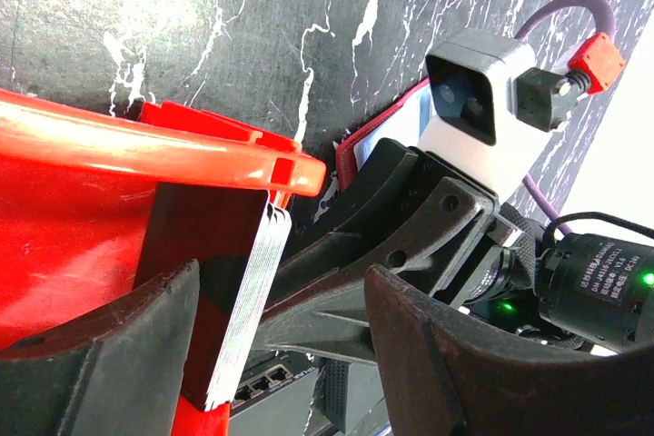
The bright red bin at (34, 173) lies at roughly 13 cm from the camera.
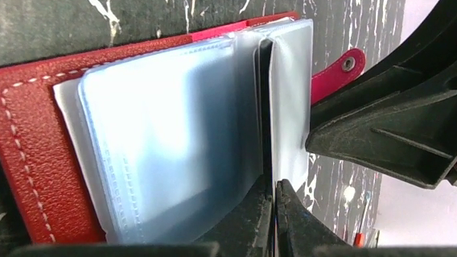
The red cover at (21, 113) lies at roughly 7 cm from the camera.
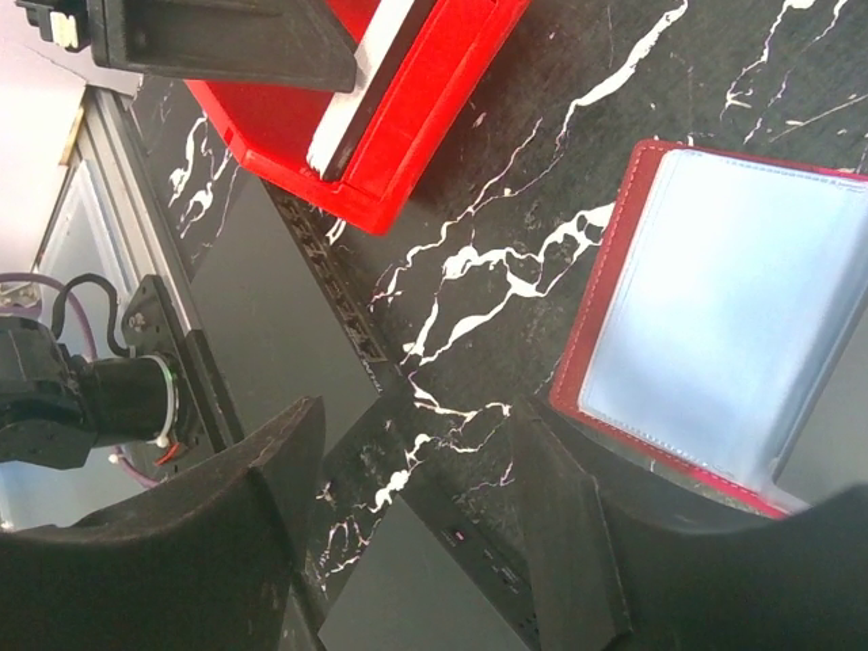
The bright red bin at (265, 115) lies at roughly 27 cm from the camera.
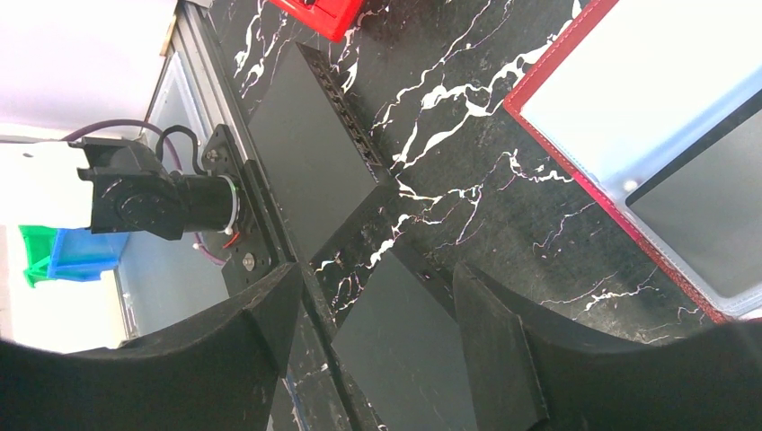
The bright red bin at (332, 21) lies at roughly 28 cm from the camera.
